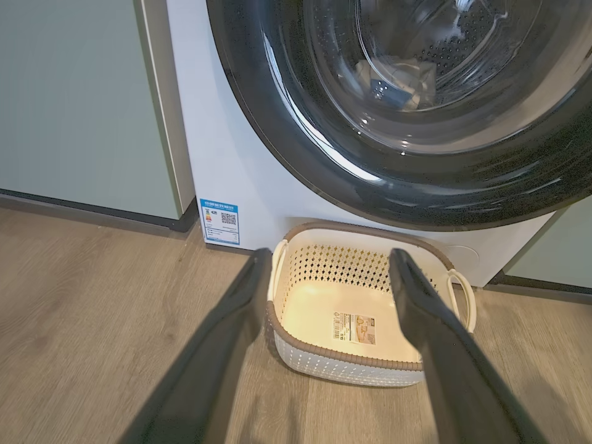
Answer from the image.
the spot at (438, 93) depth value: 35.0 cm
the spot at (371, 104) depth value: 37.4 cm
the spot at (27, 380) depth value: 46.2 cm
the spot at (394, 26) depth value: 31.5 cm
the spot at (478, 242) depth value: 49.1 cm
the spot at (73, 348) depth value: 49.7 cm
